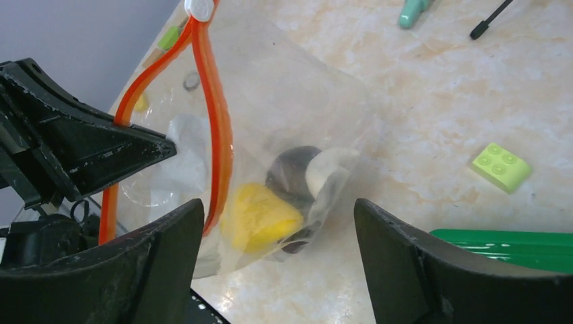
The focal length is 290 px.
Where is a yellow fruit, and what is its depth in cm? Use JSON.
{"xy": [261, 219], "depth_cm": 29.5}
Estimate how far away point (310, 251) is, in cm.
37.1
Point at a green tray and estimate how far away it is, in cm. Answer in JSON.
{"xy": [548, 256], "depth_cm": 28.0}
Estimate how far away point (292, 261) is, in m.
0.375
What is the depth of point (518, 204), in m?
0.306
